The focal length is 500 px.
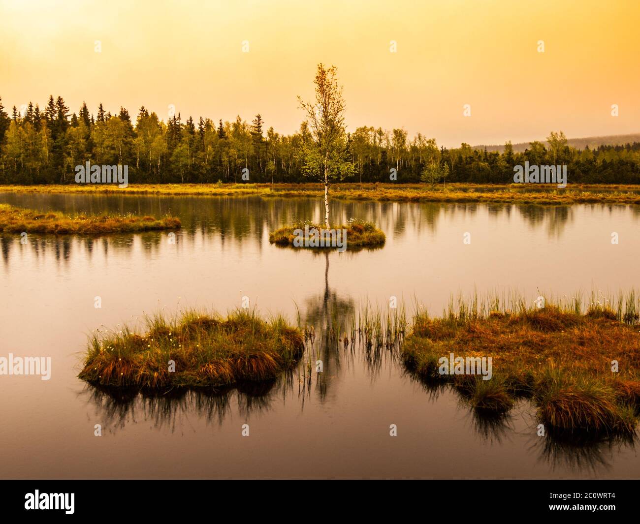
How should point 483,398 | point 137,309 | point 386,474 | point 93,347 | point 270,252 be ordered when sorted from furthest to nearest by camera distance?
point 270,252 → point 137,309 → point 93,347 → point 483,398 → point 386,474

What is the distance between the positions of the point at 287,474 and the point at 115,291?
1788 centimetres

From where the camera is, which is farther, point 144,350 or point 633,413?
point 144,350

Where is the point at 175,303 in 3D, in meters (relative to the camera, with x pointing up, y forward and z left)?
(-1.87, 22.50, 6.47)

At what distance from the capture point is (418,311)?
20906 millimetres

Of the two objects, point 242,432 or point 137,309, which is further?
point 137,309

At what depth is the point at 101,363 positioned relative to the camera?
48.9 ft

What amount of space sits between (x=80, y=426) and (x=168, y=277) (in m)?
16.8

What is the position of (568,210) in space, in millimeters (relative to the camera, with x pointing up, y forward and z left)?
(7549, 73375, -36342)

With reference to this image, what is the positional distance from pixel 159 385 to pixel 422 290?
603 inches

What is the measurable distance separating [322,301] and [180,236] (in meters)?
26.4

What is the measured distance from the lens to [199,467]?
10.7 metres

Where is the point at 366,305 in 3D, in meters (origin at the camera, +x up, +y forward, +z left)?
(-1.93, 22.09, -2.05)

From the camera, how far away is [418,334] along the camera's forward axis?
1778cm

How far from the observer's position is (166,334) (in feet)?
54.0

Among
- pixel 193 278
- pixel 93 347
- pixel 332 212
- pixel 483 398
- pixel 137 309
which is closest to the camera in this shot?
pixel 483 398

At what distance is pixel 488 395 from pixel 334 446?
14.7 ft

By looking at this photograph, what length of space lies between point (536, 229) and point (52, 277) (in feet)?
148

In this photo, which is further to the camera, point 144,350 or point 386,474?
point 144,350

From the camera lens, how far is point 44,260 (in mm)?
33688

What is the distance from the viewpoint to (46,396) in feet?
45.8

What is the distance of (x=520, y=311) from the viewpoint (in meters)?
19.6

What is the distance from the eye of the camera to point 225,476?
10516 mm
